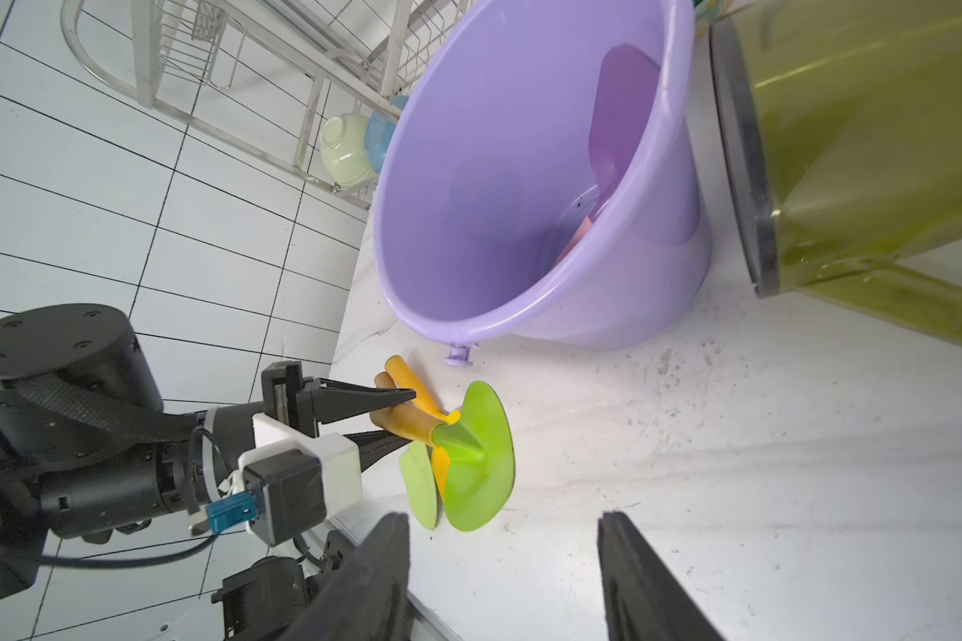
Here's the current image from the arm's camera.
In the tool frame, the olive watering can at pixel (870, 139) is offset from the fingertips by 16.1cm right, 8.4cm up and 11.8cm forward.
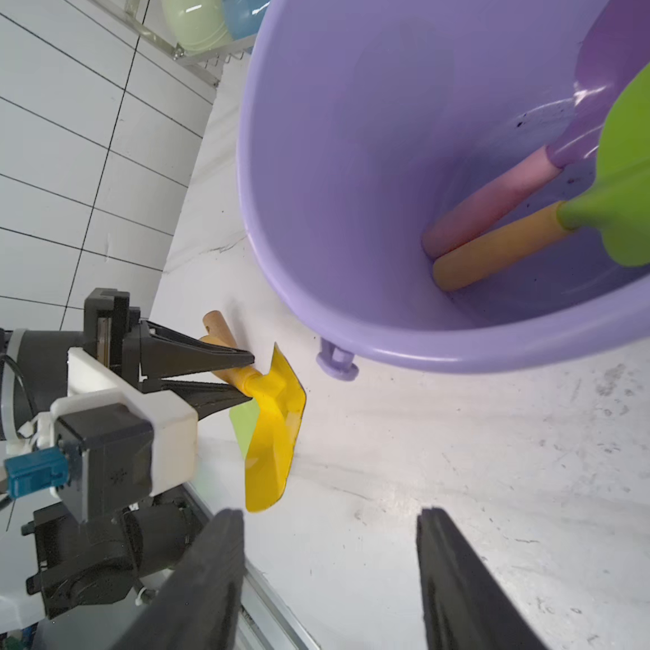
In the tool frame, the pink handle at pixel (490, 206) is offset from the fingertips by 9.8cm right, 3.8cm up and 17.9cm forward.
